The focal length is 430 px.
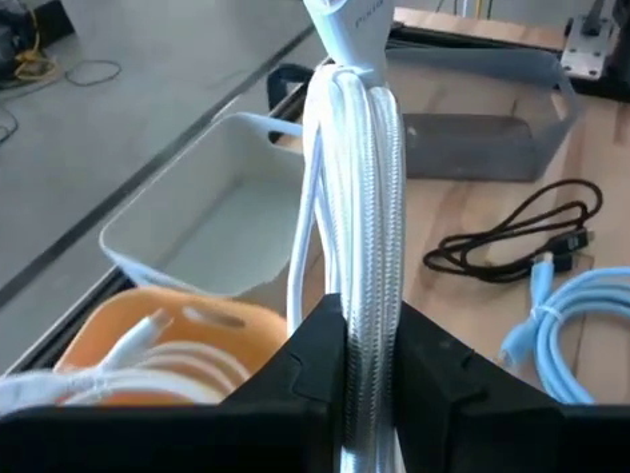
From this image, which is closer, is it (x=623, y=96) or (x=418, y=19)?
(x=623, y=96)

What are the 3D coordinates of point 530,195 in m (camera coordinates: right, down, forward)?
(0.224, -0.042, 0.442)

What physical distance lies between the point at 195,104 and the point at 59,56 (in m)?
1.154

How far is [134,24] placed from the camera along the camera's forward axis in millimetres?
2914

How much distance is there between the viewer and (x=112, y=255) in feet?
1.055

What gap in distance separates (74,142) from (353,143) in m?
2.317

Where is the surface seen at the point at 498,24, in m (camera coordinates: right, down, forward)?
(0.301, -0.347, 0.699)

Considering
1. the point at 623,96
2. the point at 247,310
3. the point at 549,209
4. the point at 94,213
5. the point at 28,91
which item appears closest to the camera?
the point at 247,310

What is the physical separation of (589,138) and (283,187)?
362 mm

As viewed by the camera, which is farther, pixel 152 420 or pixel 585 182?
pixel 585 182

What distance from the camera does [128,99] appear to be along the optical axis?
228.0cm

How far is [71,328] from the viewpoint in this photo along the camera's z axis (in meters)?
0.353

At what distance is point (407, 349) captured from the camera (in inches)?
3.08

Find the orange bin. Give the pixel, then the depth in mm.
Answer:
(162,357), 278 mm

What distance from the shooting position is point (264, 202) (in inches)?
18.06

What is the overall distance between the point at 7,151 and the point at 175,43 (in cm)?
117.7

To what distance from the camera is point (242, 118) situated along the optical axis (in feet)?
1.408

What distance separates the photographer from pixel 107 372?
255 mm
